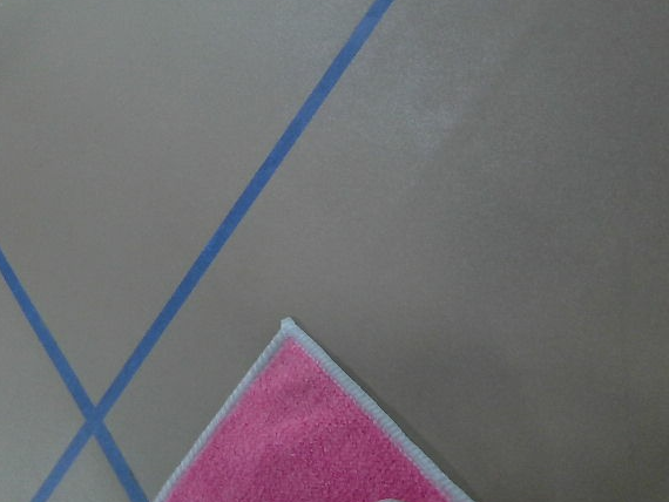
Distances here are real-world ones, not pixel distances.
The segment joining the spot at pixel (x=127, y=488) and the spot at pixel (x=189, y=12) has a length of 0.296 m.
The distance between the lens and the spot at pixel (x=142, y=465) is 0.292 m.
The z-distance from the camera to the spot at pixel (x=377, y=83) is 0.272 m.
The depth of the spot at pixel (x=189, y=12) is 0.359 m.
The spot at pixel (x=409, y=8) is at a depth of 0.273 m.
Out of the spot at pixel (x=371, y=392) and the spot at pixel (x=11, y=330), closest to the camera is the spot at pixel (x=371, y=392).
